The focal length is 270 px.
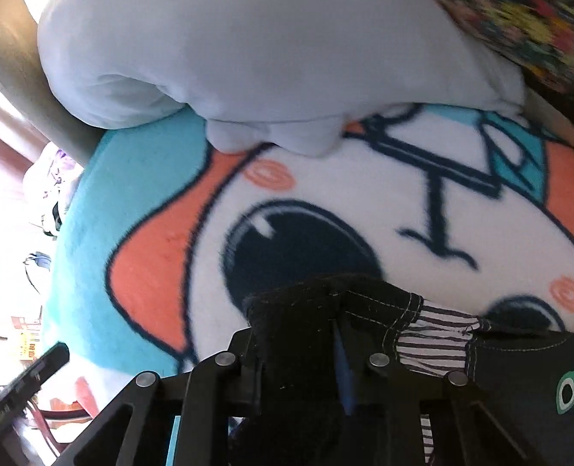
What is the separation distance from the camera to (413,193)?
0.503 ft

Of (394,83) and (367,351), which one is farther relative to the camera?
(394,83)

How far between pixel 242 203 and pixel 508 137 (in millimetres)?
213

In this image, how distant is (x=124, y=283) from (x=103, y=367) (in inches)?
3.41

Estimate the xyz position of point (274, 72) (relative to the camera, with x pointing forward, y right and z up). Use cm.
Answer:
(12.7, -0.7, 8.9)

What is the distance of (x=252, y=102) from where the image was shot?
0.495 ft

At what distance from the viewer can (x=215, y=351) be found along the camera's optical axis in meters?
0.154

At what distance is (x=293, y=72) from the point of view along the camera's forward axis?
12.7 centimetres

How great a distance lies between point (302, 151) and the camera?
0.176 m

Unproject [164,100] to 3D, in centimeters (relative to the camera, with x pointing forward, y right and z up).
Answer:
(18.4, -10.3, 11.1)

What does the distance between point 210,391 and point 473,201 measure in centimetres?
17.6

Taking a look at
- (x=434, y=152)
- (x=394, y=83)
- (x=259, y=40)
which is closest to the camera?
(x=259, y=40)

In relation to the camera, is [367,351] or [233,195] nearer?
[367,351]

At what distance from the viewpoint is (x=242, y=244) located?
0.560ft

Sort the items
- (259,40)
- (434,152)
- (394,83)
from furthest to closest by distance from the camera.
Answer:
(434,152), (394,83), (259,40)

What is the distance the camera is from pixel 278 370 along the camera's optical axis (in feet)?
0.261

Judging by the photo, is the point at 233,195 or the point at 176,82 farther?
the point at 233,195

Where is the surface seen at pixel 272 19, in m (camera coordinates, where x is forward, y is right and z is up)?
(0.096, -0.008, 0.103)

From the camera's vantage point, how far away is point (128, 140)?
0.227 metres

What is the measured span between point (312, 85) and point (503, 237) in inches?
6.11

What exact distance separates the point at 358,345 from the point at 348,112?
144mm

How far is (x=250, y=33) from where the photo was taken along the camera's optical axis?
0.103m

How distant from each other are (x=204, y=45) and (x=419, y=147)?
0.150 meters
